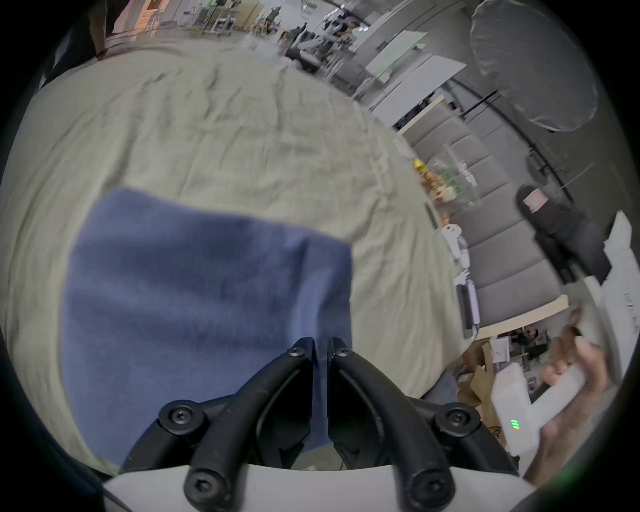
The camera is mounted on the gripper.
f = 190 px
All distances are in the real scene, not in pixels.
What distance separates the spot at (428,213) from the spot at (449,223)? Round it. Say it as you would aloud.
Nineteen centimetres.

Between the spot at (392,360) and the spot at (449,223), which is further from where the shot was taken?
The spot at (449,223).

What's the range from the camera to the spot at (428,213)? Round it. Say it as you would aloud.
Fifty-four centimetres.

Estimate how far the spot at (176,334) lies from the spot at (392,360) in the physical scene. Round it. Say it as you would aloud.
Twenty-four centimetres.

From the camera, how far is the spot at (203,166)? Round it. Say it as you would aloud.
Sixteen centimetres.

